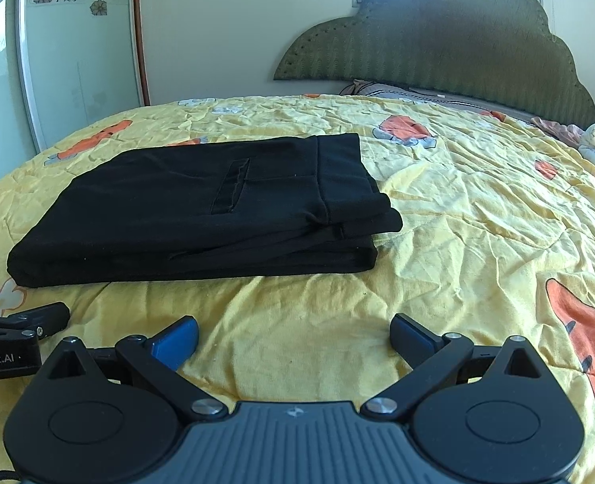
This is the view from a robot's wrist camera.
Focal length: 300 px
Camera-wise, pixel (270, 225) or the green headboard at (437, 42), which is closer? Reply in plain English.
Between pixel (270, 225) and the green headboard at (437, 42), the one more in the foreground is pixel (270, 225).
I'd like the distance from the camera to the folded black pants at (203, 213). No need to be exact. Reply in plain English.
Along the camera's viewing axis, the folded black pants at (203, 213) are 8 inches out.
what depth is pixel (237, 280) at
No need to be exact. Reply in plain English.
From the look of it, pixel (237, 280) is 7 inches from the camera.
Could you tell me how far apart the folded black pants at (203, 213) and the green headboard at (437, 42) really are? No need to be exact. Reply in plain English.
The straight-line distance between the folded black pants at (203, 213) and the green headboard at (437, 42) is 60 inches.
